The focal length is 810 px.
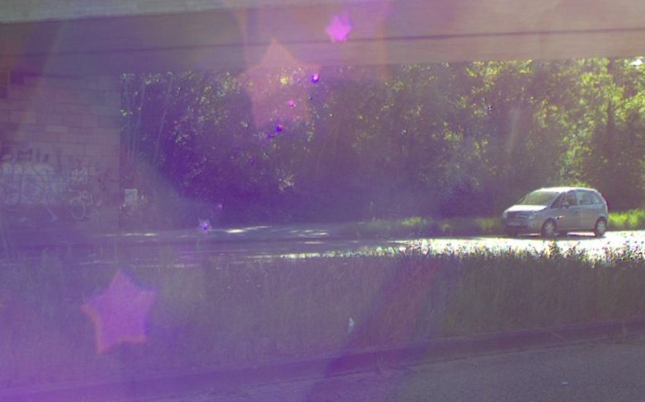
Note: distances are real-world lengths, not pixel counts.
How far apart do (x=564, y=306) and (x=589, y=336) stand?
430mm

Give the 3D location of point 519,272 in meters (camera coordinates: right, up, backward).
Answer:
(2.04, -0.71, -8.82)

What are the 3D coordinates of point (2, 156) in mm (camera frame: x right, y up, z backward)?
(-9087, 1210, -22286)

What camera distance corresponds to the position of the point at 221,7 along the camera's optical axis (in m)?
15.1

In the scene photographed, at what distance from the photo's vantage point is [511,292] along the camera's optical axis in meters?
8.26

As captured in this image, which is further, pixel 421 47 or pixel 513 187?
pixel 513 187

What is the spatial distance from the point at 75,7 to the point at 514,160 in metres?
30.6

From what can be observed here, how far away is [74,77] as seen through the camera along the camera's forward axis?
76.9 ft

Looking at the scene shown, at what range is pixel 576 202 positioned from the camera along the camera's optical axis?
28.5 meters

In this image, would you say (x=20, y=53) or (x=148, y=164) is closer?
(x=20, y=53)

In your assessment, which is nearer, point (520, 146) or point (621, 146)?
point (520, 146)

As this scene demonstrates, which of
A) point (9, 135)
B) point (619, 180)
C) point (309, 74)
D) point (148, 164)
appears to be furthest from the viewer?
point (619, 180)

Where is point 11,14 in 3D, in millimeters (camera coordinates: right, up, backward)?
(-6262, 3612, -15694)

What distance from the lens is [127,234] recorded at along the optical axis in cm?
2159

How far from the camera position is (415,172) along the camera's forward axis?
35931 millimetres

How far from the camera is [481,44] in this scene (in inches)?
769

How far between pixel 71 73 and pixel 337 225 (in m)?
9.49

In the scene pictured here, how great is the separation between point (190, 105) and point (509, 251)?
2235 centimetres

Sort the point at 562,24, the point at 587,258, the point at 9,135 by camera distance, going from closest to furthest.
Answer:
the point at 587,258 < the point at 562,24 < the point at 9,135

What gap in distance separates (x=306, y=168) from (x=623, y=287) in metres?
25.8

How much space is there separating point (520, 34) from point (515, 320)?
11.8m

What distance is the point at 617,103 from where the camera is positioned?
150ft

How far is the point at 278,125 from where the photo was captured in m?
37.0
